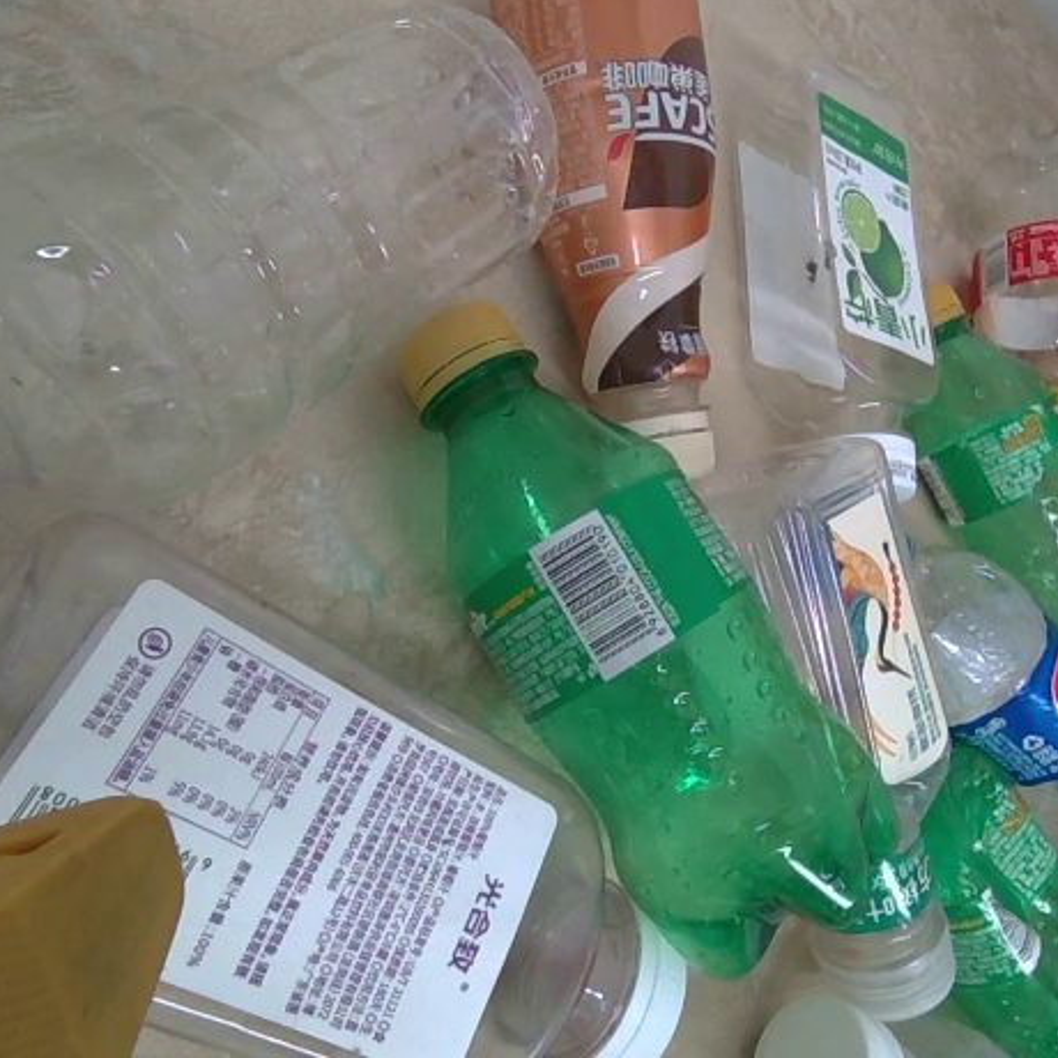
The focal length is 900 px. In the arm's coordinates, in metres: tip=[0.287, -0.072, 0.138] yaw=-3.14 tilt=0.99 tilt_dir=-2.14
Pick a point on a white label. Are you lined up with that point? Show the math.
White label: pixel (274, 785)
Going straight down, the gripper lands at: (309, 813)
Error right in the image ≈ -0.007 m
Error up in the image ≈ 0.004 m
Image right, in the arm's axes = (cos(yaw), sin(yaw)) = (cos(-3.14), sin(-3.14)) = (-1.000, -0.002)
Image up, in the arm's axes = (-sin(yaw), cos(yaw)) = (0.002, -1.000)
Move = error right * image right + error up * image up = -0.007 * (-1.000, -0.002) + 0.004 * (0.002, -1.000) = (0.007, -0.004) m
New position = tip + move = (0.287, -0.072) + (0.007, -0.004) = (0.294, -0.076) m
Distance to move = sqrt(0.007^2 + (-0.004)^2) = 0.008 m
Lined up (within 0.02 m)? 0.008 < 0.02, so yes
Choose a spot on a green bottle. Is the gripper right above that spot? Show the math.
Green bottle: pixel (640, 670)
Going straight down, the gripper lands at: (309, 813)
Error right in the image ≈ 0.056 m
Error up in the image ≈ 0.028 m
Image right, in the arm's axes = (cos(yaw), sin(yaw)) = (cos(-3.14), sin(-3.14)) = (-1.000, -0.002)
Image up, in the arm's axes = (-sin(yaw), cos(yaw)) = (0.002, -1.000)
Move = error right * image right + error up * image up = 0.056 * (-1.000, -0.002) + 0.028 * (0.002, -1.000) = (-0.056, -0.028) m
New position = tip + move = (0.287, -0.072) + (-0.056, -0.028) = (0.231, -0.100) m
Distance to move = sqrt((-0.056)^2 + (-0.028)^2) = 0.063 m
Lined up (within 0.02 m)? 0.063 >= 0.02, so no
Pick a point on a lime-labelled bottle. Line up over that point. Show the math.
Lime-labelled bottle: pixel (859, 231)
Going straight down, the gripper lands at: (309, 813)
Error right in the image ≈ 0.170 m
Error up in the image ≈ 0.192 m
Image right, in the arm's axes = (cos(yaw), sin(yaw)) = (cos(-3.14), sin(-3.14)) = (-1.000, -0.002)
Image up, in the arm's axes = (-sin(yaw), cos(yaw)) = (0.002, -1.000)
Move = error right * image right + error up * image up = 0.170 * (-1.000, -0.002) + 0.192 * (0.002, -1.000) = (-0.170, -0.192) m
New position = tip + move = (0.287, -0.072) + (-0.170, -0.192) = (0.117, -0.264) m
Distance to move = sqrt((-0.170)^2 + (-0.192)^2) = 0.256 m
Lined up to begin with (within 0.02 m)? 0.256 >= 0.02, so no
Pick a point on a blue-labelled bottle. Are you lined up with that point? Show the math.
Blue-labelled bottle: pixel (1020, 691)
Going straight down, the gripper lands at: (309, 813)
Error right in the image ≈ 0.232 m
Error up in the image ≈ 0.039 m
Image right, in the arm's axes = (cos(yaw), sin(yaw)) = (cos(-3.14), sin(-3.14)) = (-1.000, -0.002)
Image up, in the arm's axes = (-sin(yaw), cos(yaw)) = (0.002, -1.000)
Move = error right * image right + error up * image up = 0.232 * (-1.000, -0.002) + 0.039 * (0.002, -1.000) = (-0.232, -0.039) m
New position = tip + move = (0.287, -0.072) + (-0.232, -0.039) = (0.055, -0.111) m
Distance to move = sqrt((-0.232)^2 + (-0.039)^2) = 0.235 m
Lined up (within 0.02 m)? 0.235 >= 0.02, so no
